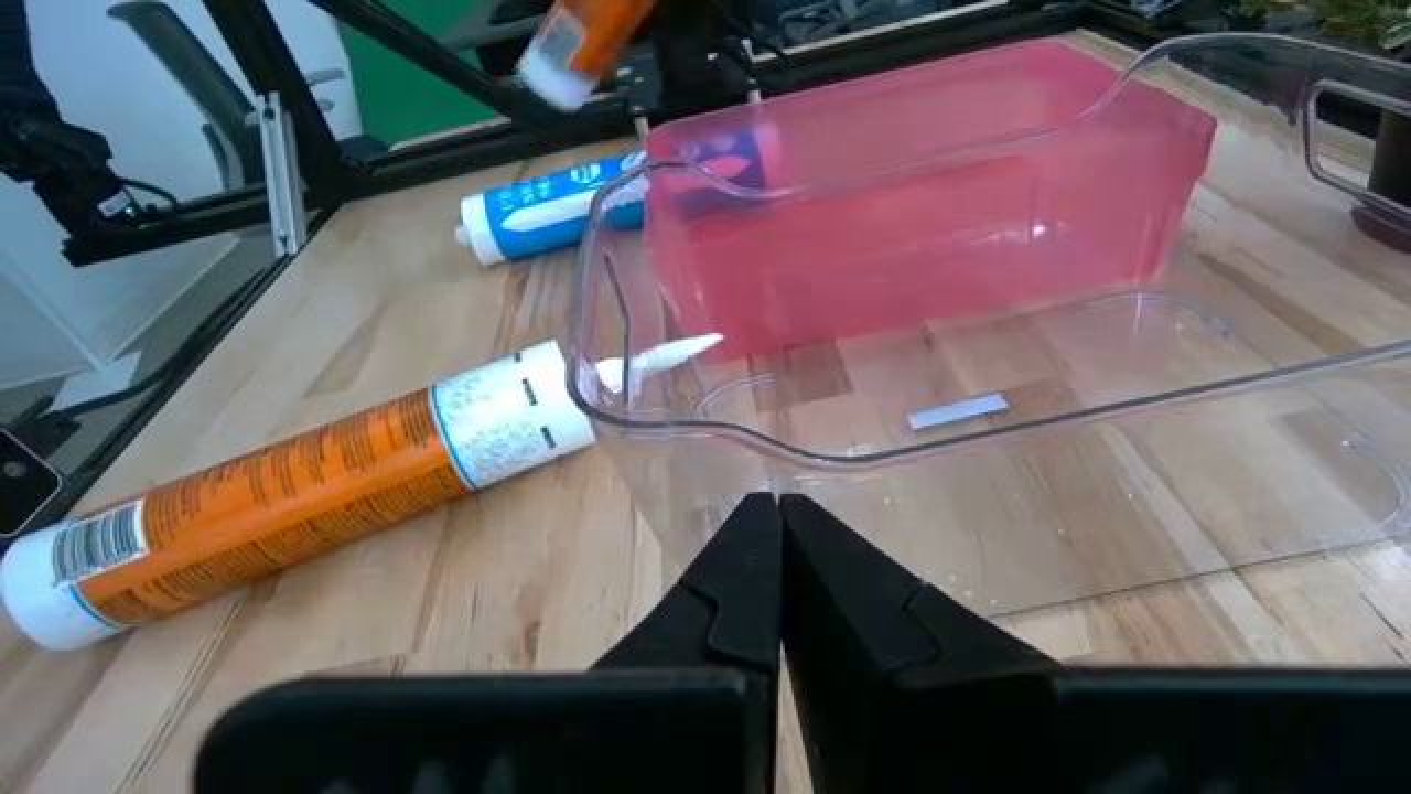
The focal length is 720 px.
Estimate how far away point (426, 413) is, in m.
0.28
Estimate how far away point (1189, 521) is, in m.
0.23
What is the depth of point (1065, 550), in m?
0.23
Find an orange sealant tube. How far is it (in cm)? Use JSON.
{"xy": [120, 565], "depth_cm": 25.5}
